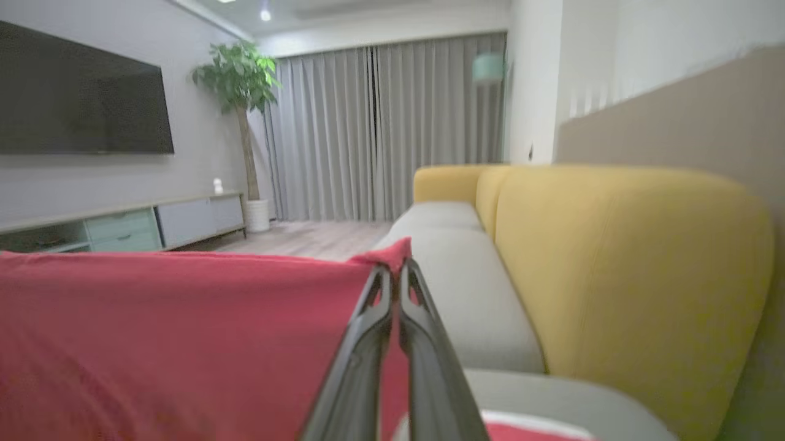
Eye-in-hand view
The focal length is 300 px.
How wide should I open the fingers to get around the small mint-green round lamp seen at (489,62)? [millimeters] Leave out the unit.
282
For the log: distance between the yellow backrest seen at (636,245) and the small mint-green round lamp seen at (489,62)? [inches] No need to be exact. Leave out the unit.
112
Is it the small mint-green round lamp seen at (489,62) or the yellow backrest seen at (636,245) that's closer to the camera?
yellow backrest
